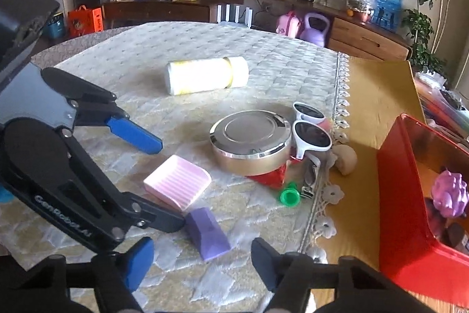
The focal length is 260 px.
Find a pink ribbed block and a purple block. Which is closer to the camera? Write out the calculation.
Pink ribbed block: at (178, 182), depth ≈ 21.1 cm
Purple block: at (208, 233), depth ≈ 17.4 cm
Depths: 17.4 < 21.1
Closer to the camera: purple block
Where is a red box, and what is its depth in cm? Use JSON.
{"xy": [414, 223], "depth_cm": 13.7}
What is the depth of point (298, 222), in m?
0.197
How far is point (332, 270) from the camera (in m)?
0.079
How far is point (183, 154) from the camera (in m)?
0.246
